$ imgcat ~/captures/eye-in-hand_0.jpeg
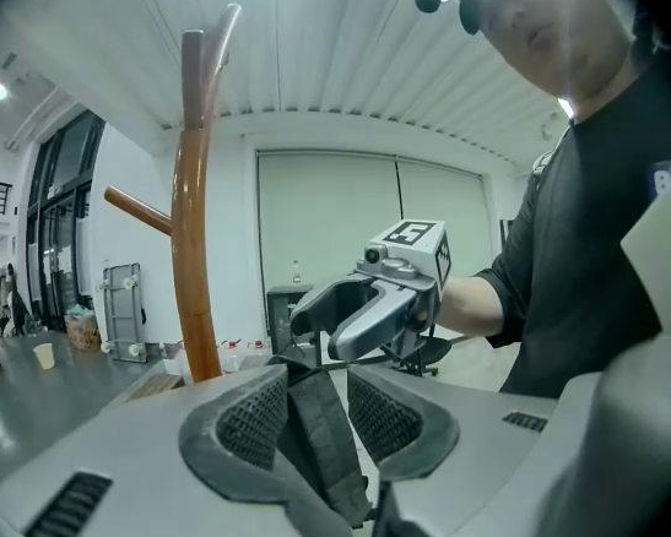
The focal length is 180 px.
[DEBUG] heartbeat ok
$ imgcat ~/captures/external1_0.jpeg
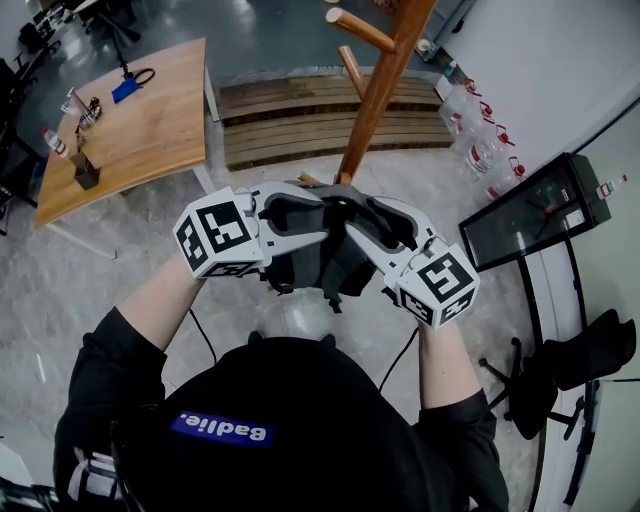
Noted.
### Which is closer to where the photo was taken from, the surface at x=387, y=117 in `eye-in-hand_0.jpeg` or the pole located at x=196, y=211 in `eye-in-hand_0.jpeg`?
The pole located at x=196, y=211 in `eye-in-hand_0.jpeg`.

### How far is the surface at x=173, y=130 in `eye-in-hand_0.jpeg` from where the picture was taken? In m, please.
1.43m.

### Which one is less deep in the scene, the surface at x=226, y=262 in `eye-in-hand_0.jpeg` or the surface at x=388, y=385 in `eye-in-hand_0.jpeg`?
The surface at x=388, y=385 in `eye-in-hand_0.jpeg`.

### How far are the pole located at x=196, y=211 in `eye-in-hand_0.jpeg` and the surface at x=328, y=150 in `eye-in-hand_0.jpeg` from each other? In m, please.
2.39m.

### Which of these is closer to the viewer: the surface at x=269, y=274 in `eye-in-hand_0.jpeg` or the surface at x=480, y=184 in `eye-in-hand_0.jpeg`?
The surface at x=269, y=274 in `eye-in-hand_0.jpeg`.

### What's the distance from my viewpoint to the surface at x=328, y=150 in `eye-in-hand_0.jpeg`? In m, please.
2.08m.

